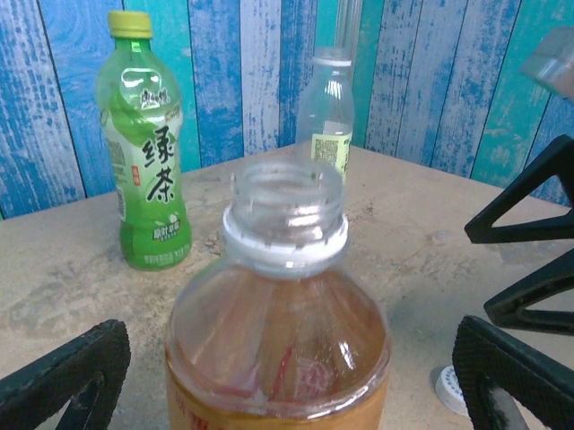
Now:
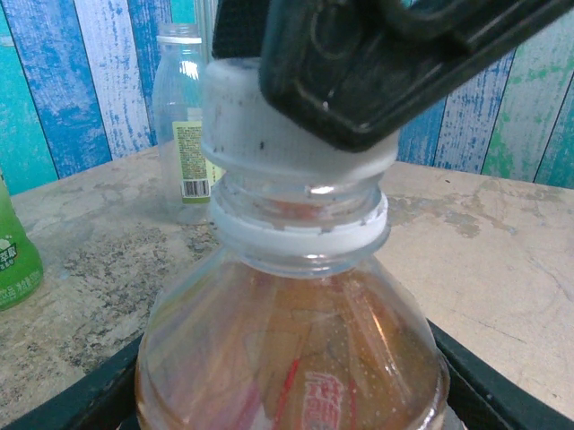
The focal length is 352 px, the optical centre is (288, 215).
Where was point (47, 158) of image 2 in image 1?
[196, 149]
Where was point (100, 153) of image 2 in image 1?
[236, 149]
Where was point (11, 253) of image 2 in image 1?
[175, 227]
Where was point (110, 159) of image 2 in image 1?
[242, 156]
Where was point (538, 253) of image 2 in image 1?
out of view
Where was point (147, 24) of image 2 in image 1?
[293, 38]
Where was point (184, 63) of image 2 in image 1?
[331, 83]
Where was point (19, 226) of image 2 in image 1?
[183, 205]
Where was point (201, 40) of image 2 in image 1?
[350, 63]
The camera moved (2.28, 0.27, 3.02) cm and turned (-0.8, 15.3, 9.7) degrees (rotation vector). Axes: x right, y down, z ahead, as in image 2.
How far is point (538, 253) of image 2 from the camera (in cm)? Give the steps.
Match in image 1: out of view, so can't triangulate
Estimated depth ≈ 35.5 cm
